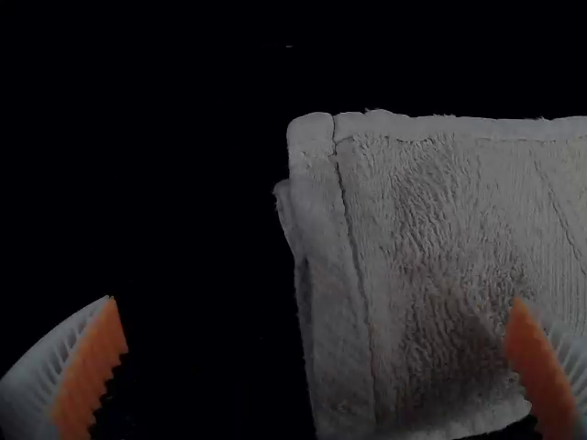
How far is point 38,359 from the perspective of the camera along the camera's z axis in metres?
0.091

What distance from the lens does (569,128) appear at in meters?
0.169

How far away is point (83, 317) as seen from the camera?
4.18 inches

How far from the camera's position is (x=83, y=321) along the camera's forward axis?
0.346 feet

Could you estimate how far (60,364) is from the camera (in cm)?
9.3

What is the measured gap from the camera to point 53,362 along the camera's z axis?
0.092m
